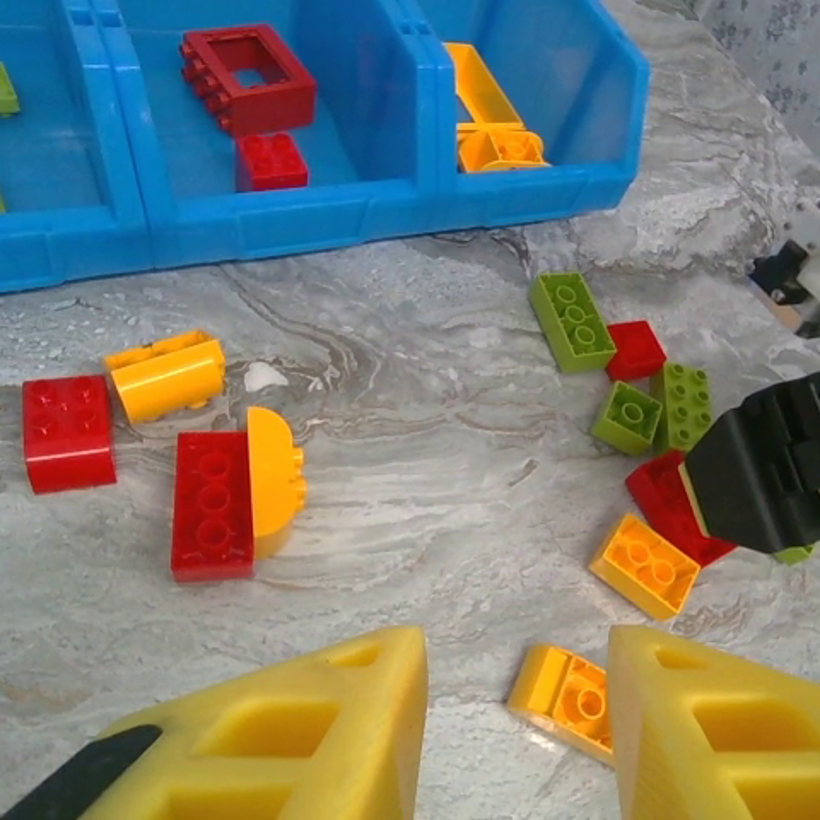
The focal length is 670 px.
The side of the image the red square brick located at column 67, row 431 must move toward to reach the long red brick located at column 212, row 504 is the right.
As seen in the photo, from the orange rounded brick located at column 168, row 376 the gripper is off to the right.
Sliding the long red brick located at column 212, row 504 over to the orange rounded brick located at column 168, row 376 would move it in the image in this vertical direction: up.
